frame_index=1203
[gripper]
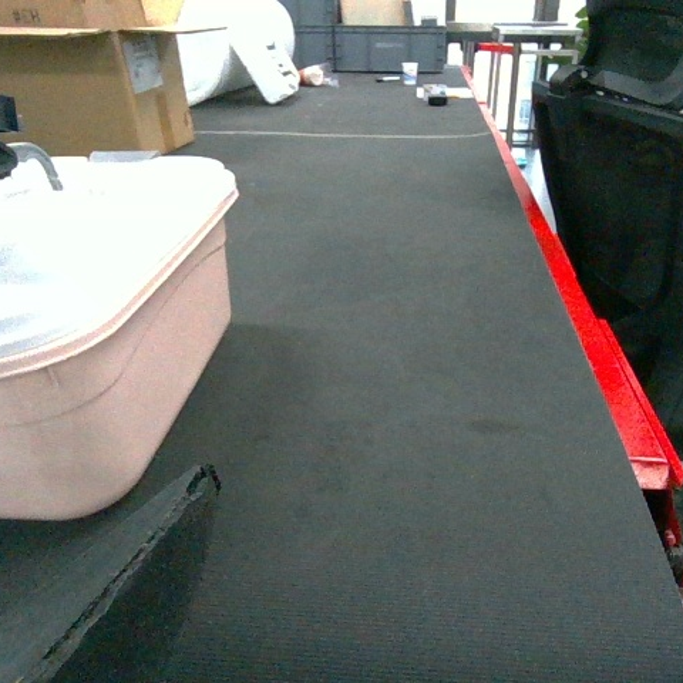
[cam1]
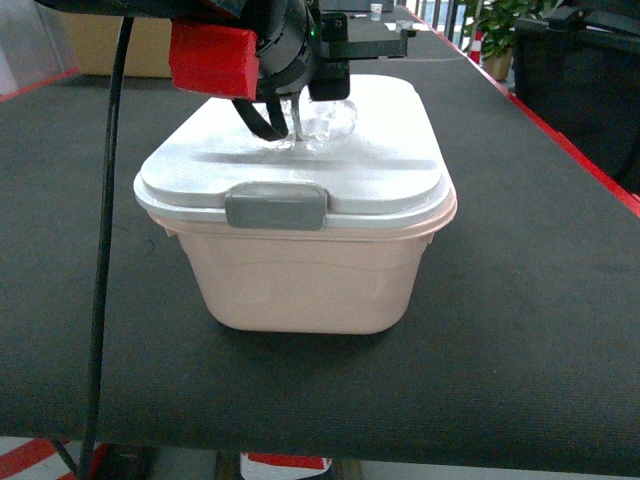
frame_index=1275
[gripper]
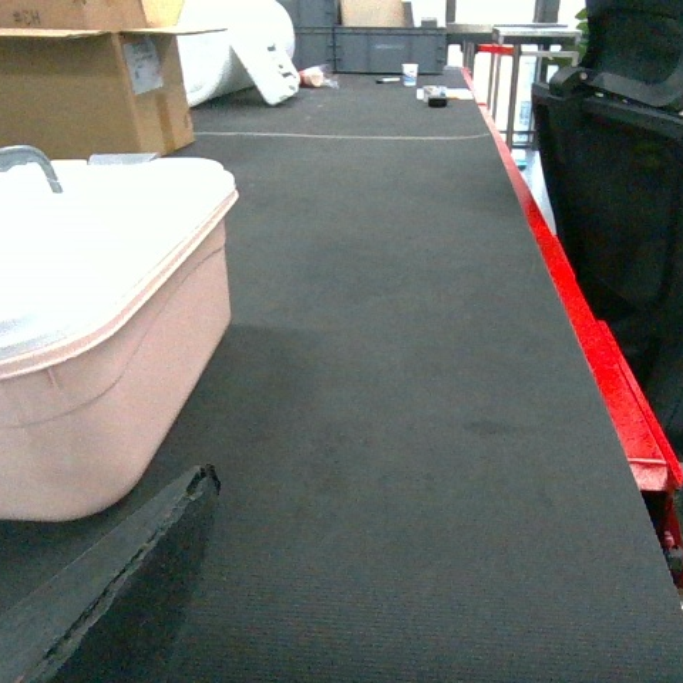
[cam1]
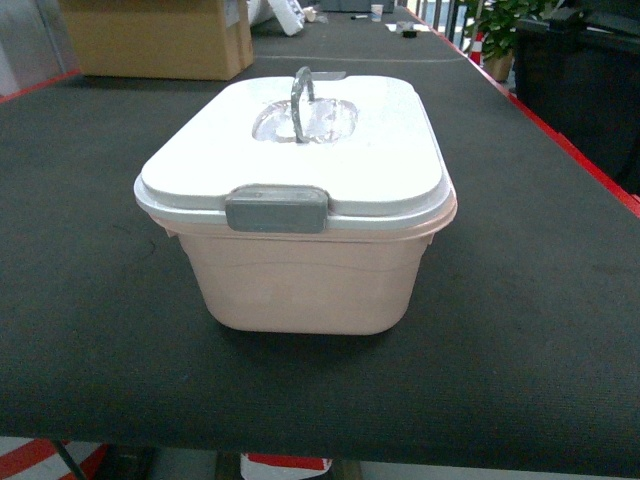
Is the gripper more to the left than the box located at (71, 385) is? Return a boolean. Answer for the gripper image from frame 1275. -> false
